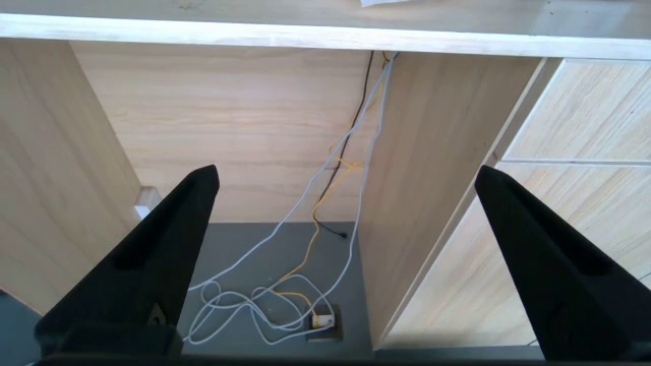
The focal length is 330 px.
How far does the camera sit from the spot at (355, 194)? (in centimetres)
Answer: Looks like 122.5cm.
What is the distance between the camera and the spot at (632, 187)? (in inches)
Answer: 15.8in.
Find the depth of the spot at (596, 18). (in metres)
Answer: 0.277m.
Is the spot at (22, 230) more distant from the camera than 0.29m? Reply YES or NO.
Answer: YES
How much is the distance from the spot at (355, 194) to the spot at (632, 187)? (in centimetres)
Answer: About 86.1cm.
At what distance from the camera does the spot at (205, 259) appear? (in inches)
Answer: 48.7in, roughly.
